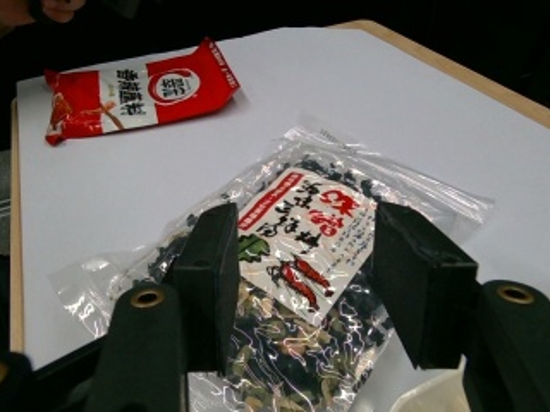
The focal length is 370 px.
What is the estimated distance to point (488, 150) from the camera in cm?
36.9

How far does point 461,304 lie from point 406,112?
15.14 inches

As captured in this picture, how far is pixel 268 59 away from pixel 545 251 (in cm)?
40.4

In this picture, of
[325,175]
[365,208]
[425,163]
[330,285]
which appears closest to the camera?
[330,285]

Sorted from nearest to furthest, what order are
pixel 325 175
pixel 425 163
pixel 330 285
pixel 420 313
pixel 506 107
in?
pixel 420 313, pixel 330 285, pixel 325 175, pixel 425 163, pixel 506 107

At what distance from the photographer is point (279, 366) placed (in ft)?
0.655

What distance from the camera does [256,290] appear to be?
22.7 centimetres

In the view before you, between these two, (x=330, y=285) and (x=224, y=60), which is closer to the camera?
(x=330, y=285)

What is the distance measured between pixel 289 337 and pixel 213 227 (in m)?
0.141

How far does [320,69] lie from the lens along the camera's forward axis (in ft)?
1.638

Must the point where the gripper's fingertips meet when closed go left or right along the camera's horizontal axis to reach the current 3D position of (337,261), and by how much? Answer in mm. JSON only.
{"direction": "right", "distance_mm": 33}

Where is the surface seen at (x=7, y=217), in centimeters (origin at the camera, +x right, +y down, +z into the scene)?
(-90.6, 3.8, 125.6)

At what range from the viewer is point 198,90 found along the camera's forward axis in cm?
44.5

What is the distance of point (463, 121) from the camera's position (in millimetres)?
407

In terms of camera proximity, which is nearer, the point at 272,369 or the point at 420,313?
the point at 420,313

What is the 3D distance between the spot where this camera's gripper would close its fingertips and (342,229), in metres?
0.164

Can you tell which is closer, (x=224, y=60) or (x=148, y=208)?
(x=148, y=208)

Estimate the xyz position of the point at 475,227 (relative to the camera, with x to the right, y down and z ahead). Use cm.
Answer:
(15.9, 1.7, 29.6)

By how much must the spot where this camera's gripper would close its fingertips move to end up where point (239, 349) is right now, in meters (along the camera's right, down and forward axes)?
(-0.028, 0.073, 0.094)

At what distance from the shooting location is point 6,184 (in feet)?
4.368

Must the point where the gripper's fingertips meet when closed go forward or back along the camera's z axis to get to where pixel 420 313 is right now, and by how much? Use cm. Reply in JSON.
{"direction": "back", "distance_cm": 3.5}

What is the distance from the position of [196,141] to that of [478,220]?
0.271 m

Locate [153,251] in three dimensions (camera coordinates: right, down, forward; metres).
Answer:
(-0.087, 0.033, 0.269)

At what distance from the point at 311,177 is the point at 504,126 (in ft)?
0.789

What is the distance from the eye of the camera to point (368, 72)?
492 mm

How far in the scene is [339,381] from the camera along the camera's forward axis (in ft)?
0.649

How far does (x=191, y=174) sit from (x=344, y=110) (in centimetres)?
19.1
